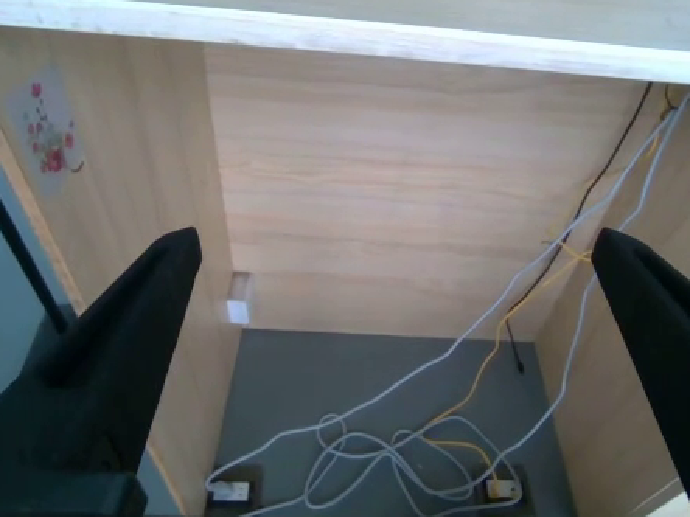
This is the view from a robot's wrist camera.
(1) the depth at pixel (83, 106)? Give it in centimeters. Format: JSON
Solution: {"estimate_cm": 40.9}
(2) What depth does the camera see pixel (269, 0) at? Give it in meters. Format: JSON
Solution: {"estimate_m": 0.249}
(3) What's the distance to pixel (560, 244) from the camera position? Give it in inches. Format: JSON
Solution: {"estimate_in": 41.1}
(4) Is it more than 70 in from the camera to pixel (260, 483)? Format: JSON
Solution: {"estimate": false}
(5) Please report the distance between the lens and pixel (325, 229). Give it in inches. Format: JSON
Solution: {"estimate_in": 41.0}
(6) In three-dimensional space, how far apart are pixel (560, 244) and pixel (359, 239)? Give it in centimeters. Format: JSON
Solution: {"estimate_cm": 40.5}
